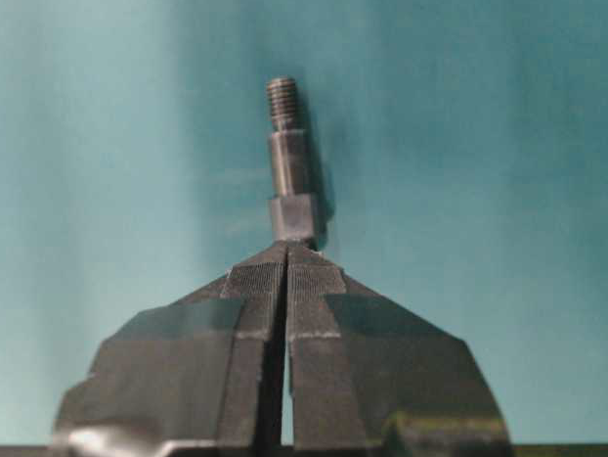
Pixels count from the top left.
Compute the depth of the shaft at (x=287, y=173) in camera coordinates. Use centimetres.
22.4 centimetres

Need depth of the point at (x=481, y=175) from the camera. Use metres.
0.228 metres

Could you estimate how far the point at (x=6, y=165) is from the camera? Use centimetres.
23.4 centimetres

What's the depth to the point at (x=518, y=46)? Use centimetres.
21.9 centimetres

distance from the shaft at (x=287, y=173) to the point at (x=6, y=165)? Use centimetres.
10.5 centimetres

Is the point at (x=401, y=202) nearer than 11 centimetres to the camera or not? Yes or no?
No

